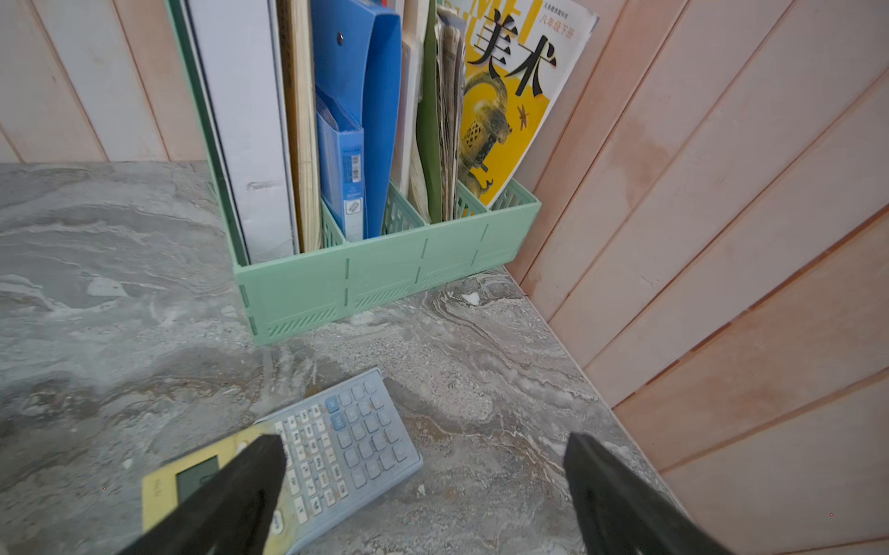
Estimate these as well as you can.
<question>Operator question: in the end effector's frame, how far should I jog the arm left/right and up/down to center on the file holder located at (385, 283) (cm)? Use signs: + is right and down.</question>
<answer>-4.4, 6.1</answer>
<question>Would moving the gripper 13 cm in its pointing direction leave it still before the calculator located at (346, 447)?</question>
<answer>no</answer>
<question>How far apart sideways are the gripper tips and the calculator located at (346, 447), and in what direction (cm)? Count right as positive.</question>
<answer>-6.0</answer>
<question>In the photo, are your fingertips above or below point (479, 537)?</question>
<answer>above</answer>
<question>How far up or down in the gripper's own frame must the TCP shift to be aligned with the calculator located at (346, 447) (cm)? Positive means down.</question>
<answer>11.9</answer>
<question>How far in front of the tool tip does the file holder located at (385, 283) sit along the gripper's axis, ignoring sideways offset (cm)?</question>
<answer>21.5</answer>
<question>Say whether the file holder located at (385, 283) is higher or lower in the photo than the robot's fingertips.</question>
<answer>higher</answer>
